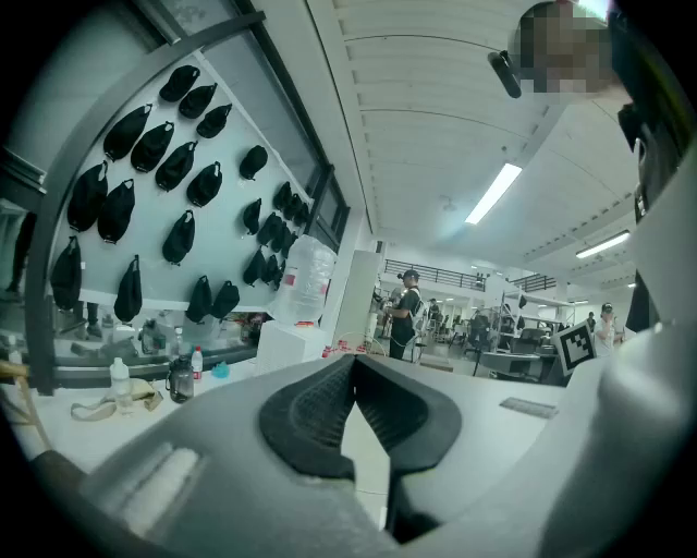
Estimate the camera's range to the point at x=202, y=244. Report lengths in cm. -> The camera is 75.8 cm from the point at x=202, y=244.
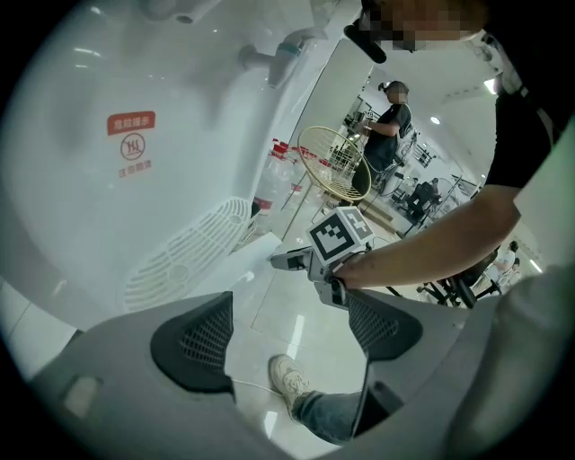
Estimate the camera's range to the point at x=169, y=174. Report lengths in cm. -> The camera is 9.4 cm from the point at x=169, y=174.
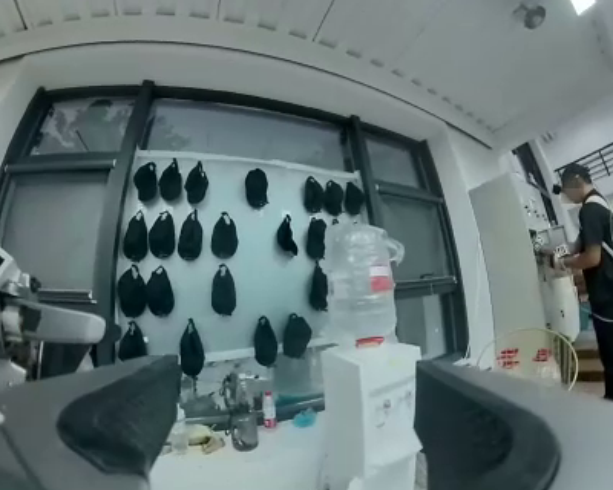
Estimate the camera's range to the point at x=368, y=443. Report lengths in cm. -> The camera is 63.3 cm from the point at x=368, y=443.
